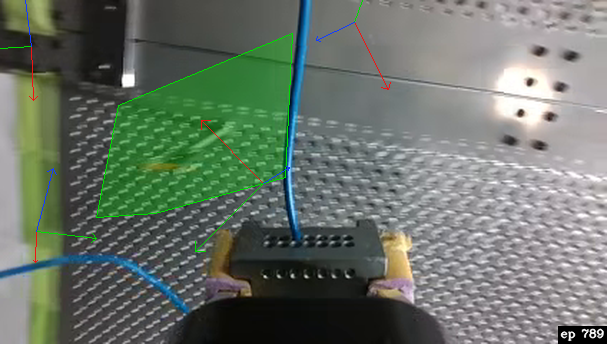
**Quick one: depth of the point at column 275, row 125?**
47.3 centimetres.

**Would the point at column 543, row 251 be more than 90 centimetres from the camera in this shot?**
No.

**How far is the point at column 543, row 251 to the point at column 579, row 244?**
3.8 centimetres.

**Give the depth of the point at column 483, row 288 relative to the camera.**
50.5 centimetres.

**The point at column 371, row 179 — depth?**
48.0 centimetres.

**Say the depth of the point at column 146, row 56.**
46.6 centimetres.

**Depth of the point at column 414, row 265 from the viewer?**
50.6 centimetres.

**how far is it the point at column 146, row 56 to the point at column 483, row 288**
46.0 centimetres.

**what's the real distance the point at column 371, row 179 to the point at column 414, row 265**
11.7 centimetres.

